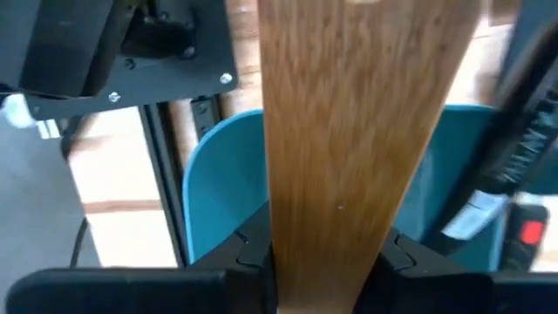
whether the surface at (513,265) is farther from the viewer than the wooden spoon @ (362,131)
yes
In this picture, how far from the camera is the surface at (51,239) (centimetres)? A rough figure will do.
125 centimetres
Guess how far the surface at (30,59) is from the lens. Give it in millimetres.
111 millimetres
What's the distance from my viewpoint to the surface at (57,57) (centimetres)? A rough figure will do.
12 centimetres
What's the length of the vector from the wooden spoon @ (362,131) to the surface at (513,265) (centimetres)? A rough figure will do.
27 centimetres
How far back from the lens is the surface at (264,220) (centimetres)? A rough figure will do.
8 centimetres
